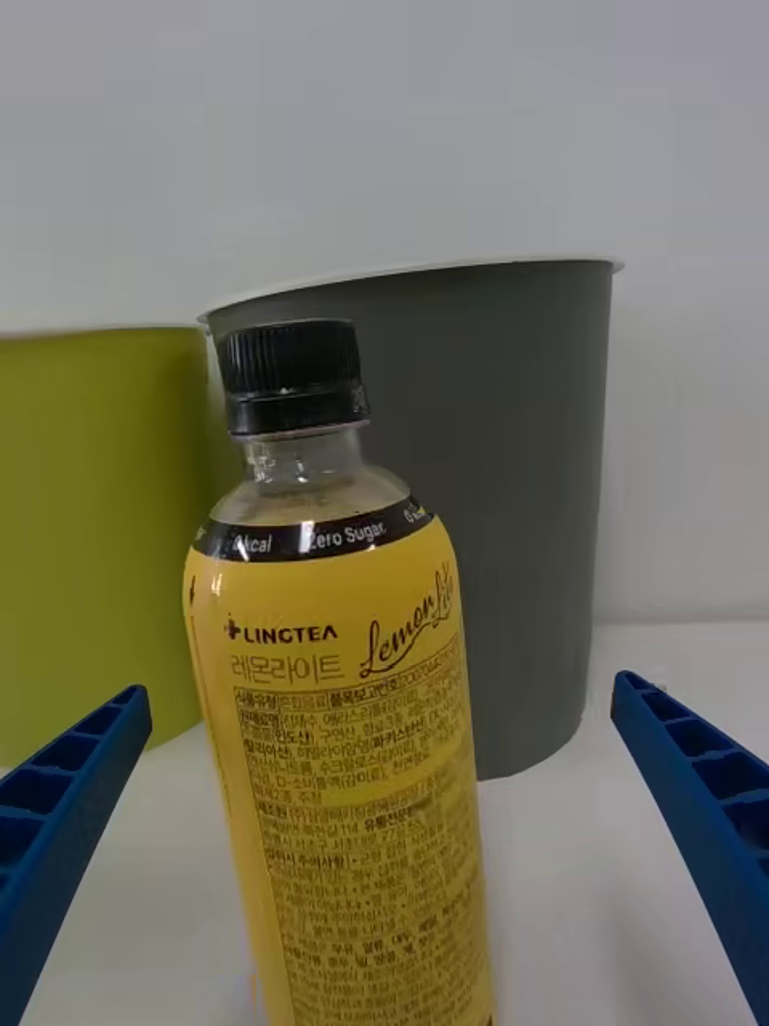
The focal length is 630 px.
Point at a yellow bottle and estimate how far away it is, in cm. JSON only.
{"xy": [324, 632], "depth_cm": 11.6}
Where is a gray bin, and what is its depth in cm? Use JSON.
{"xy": [497, 404], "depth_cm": 24.5}
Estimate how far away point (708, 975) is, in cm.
19.7
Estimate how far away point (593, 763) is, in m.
0.301
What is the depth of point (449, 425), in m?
0.244
